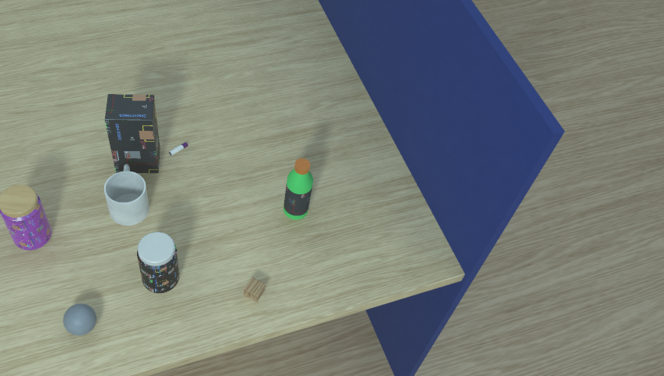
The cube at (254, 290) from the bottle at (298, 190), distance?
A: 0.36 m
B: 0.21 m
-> B
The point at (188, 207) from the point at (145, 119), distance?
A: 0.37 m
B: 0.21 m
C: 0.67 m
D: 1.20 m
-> B
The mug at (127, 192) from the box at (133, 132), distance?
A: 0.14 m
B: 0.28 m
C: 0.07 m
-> A
